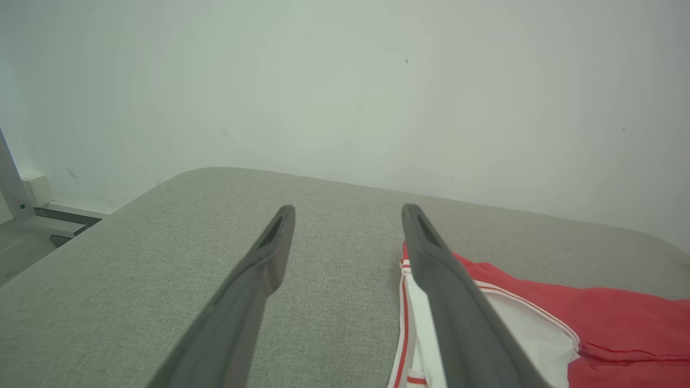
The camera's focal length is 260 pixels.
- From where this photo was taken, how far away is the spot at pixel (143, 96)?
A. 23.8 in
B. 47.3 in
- A
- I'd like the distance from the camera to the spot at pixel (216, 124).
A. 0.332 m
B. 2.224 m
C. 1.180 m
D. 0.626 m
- D
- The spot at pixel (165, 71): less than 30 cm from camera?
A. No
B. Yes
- A
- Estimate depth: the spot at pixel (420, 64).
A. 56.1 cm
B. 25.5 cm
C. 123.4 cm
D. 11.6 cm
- A
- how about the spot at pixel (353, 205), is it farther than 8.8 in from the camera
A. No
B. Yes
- B
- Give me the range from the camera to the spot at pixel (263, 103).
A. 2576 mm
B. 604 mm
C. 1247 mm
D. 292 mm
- B
